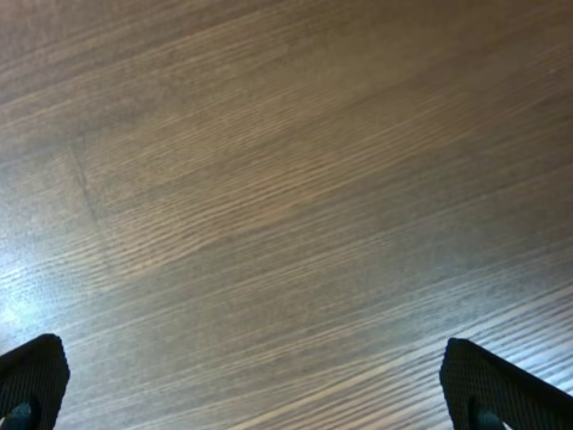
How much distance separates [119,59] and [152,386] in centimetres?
22.7

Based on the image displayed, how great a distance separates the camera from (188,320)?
258 mm

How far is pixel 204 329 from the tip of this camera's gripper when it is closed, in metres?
0.176

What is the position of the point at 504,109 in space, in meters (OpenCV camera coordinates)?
(0.150, -0.073, 0.278)

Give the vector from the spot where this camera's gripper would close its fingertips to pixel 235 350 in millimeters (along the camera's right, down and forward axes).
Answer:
(-27, 57, 165)

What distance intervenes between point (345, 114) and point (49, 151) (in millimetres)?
207

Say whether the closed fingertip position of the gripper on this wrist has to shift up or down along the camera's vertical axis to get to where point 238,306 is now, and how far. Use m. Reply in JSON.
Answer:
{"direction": "down", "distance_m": 0.027}

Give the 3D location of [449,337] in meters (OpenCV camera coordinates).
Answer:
(0.109, 0.082, 0.269)

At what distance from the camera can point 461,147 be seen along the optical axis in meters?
0.275

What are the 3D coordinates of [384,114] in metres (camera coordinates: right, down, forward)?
(0.067, -0.070, 0.272)

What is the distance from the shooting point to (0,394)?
0.220 ft

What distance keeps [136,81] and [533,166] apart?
28.0 cm

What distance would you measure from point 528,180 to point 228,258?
212 millimetres

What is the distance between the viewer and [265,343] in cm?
26.1

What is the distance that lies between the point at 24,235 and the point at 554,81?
382mm

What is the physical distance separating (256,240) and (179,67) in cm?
13.2

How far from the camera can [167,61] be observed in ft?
0.864

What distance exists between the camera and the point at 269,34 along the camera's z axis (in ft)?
0.882

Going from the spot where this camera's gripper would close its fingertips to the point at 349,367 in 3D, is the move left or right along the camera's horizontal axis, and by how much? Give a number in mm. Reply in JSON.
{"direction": "right", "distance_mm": 49}

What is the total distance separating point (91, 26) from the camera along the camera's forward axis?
0.854 ft

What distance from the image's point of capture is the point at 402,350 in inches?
10.51

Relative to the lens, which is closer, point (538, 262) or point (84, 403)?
point (84, 403)

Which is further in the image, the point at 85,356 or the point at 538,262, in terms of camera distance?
the point at 538,262

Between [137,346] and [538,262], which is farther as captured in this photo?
[538,262]

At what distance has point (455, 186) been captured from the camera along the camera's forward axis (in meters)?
0.274
